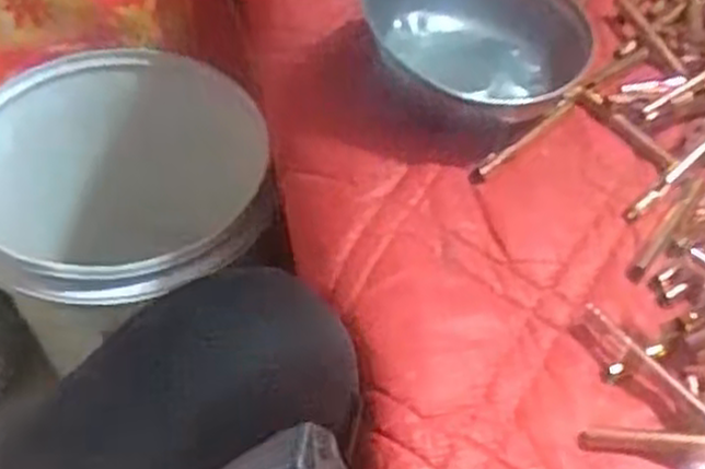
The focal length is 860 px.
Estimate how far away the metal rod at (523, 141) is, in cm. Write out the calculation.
Endpoints: (471, 180), (572, 100)
Physical size ≈ 7.7 cm
Size in the image = √((572 − 471)² + (180 − 100)²) = 129 px
Distance from the camera = focal length × physical size ÷ size in the image = 860 × 7.7 ÷ 129 = 51.3 cm
